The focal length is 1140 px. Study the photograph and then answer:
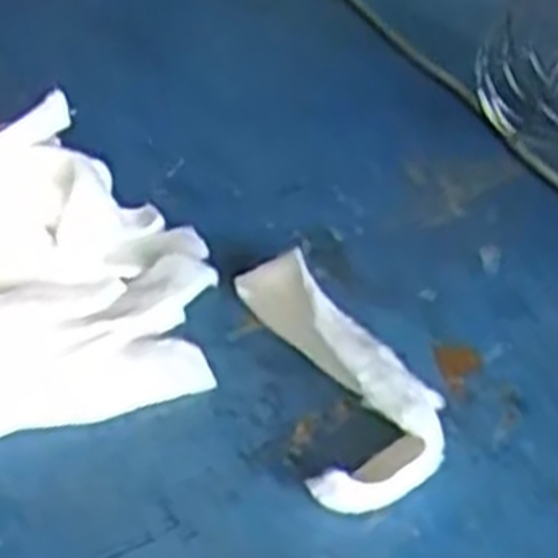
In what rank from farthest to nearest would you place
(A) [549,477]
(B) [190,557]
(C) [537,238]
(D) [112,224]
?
(C) [537,238] > (D) [112,224] > (A) [549,477] > (B) [190,557]

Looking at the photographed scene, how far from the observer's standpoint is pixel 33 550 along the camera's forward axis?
19.66 inches

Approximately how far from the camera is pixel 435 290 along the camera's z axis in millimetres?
716

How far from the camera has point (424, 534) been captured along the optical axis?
53.3cm

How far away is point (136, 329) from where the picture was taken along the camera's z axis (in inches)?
24.27

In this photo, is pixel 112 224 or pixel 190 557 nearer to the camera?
pixel 190 557

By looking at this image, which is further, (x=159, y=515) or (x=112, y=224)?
(x=112, y=224)

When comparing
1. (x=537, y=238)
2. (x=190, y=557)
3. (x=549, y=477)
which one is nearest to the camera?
(x=190, y=557)

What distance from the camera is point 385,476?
0.543 meters

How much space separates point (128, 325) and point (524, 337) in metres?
0.233

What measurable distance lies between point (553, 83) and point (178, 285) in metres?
0.350

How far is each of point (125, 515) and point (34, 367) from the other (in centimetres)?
9.4

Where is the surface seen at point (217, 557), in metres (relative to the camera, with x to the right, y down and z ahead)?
(-0.028, 0.126, 0.515)

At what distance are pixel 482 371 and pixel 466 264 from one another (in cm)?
11.7

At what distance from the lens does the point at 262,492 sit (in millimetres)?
547

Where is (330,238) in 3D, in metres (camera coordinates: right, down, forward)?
(0.034, -0.026, 0.752)

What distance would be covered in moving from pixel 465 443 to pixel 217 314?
162mm

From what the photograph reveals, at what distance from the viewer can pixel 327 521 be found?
1.751 feet

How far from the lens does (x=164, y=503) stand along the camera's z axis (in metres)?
0.535

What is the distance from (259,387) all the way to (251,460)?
0.184ft

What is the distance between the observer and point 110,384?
0.581 metres

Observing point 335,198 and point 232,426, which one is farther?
point 335,198

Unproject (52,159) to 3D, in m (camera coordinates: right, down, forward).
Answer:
(-0.132, -0.070, 0.658)
